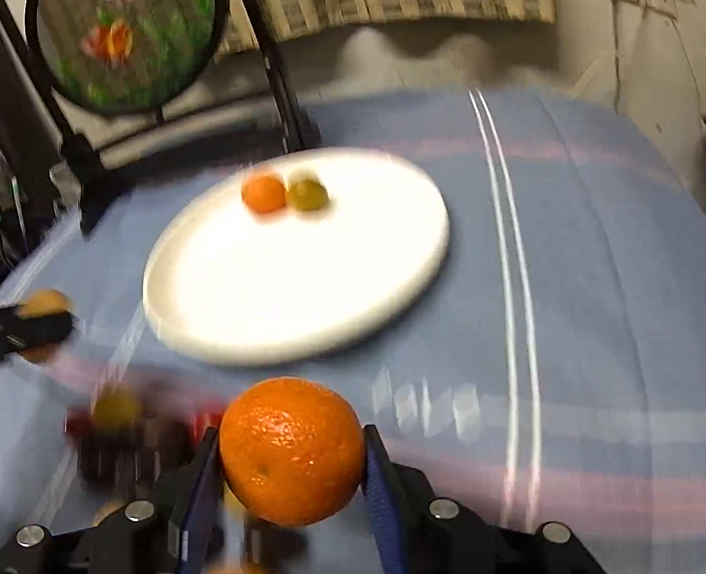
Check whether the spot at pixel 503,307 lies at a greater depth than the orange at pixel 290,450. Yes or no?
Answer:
Yes
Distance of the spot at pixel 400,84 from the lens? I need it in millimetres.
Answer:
963 mm, roughly.
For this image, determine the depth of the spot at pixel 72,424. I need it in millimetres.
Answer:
It's roughly 214 mm from the lens.
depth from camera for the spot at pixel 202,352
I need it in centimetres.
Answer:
I'd estimate 23.1 cm.
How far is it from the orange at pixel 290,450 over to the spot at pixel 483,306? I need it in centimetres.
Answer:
approx 18.9 cm
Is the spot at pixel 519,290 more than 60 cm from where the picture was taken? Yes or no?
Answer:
No
